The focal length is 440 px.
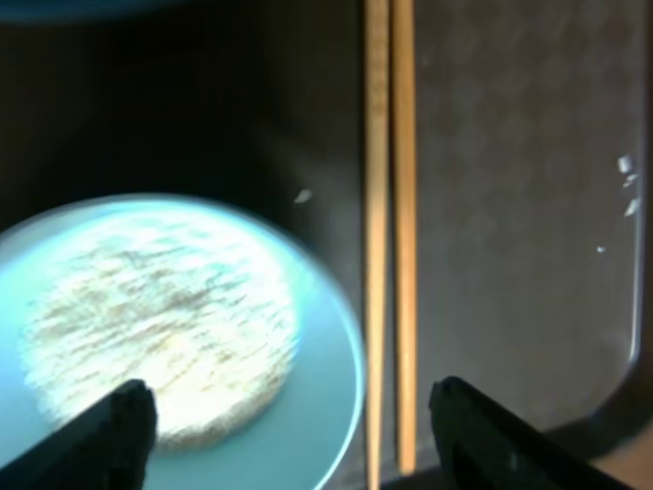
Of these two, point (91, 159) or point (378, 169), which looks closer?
point (91, 159)

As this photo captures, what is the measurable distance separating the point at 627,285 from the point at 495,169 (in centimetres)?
9.0

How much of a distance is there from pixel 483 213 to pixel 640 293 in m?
0.09

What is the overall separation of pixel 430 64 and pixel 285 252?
85 mm

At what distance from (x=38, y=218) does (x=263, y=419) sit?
0.359 feet

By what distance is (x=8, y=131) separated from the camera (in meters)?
0.13

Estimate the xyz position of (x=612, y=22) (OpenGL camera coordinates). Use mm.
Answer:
(106, 83, -173)

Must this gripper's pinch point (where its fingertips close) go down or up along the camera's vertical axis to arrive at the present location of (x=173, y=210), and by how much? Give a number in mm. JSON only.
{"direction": "up", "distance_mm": 45}

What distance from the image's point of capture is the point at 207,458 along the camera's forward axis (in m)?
0.17

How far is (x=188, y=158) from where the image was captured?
0.15 meters

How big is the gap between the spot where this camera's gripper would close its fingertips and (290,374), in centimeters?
7.4

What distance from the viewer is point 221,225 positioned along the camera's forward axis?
147mm

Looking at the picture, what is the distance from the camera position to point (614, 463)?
244mm

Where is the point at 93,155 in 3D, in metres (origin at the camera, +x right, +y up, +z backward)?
(-0.078, 0.030, -0.141)

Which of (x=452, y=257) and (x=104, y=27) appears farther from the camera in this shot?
(x=452, y=257)

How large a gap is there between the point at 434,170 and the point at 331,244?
0.158ft

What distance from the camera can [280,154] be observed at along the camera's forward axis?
156 millimetres

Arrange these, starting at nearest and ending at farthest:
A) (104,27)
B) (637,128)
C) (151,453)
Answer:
(104,27)
(151,453)
(637,128)

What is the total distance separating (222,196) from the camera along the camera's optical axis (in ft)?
0.51

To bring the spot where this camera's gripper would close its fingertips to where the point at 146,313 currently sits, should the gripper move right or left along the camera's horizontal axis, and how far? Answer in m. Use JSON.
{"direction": "left", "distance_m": 0.055}

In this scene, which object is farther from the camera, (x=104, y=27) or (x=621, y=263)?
(x=621, y=263)

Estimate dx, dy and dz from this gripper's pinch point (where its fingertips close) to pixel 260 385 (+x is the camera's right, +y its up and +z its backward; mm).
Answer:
(-17, -21, -75)

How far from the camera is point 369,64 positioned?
0.15m

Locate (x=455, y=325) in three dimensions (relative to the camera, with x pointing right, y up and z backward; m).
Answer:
(0.054, -0.035, -0.194)

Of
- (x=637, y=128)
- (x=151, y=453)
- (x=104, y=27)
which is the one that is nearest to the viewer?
(x=104, y=27)

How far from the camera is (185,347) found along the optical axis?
0.16 m

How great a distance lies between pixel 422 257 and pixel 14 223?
0.492ft
